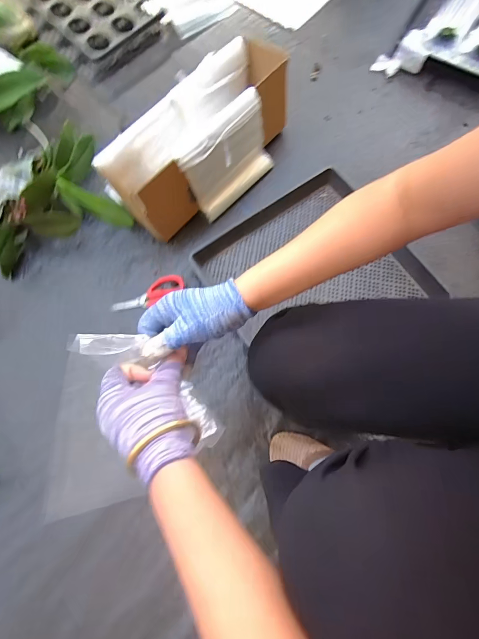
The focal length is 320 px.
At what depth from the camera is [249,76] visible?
27.67 inches

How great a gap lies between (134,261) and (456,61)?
991 millimetres

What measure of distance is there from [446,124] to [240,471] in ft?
3.21

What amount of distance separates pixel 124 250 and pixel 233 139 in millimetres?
370

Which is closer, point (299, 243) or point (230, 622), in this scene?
point (230, 622)

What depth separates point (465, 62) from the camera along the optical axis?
76.6cm

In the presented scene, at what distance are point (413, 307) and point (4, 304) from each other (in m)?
0.84

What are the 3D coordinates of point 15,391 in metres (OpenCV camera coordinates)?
(-0.499, 0.151, 0.756)

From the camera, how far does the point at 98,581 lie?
0.61 m

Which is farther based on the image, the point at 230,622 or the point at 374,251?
the point at 374,251

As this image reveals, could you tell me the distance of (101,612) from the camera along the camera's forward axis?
1.962 ft

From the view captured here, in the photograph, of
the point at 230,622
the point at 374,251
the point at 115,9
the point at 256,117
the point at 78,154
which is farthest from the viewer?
the point at 115,9

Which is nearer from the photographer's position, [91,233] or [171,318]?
[171,318]

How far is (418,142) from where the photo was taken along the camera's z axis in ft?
2.56

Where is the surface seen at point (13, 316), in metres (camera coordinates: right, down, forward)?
(-0.522, -0.017, 0.770)

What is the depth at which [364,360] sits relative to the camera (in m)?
0.39

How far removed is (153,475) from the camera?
28.3 cm

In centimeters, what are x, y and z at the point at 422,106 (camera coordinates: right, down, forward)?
(49.3, -57.5, 79.5)

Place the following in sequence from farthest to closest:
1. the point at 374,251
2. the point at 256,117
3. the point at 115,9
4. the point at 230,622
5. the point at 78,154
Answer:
the point at 115,9 → the point at 78,154 → the point at 256,117 → the point at 374,251 → the point at 230,622

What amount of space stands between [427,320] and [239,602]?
12.92 inches

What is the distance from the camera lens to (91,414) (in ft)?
2.01

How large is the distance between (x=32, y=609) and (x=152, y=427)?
53.7cm

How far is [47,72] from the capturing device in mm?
755
